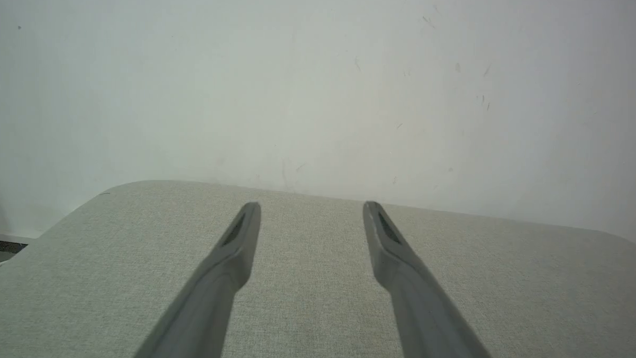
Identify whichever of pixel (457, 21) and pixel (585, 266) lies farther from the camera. Pixel (457, 21)
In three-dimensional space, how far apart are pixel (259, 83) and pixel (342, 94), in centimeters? 17.0cm
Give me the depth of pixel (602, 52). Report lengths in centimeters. 49.8cm
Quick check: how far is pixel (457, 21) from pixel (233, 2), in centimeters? 41.7cm
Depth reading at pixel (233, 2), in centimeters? 45.6cm
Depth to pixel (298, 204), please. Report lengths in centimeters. 43.3cm
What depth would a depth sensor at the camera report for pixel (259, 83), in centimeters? 52.1cm
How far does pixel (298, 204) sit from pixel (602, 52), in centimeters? 70.2cm
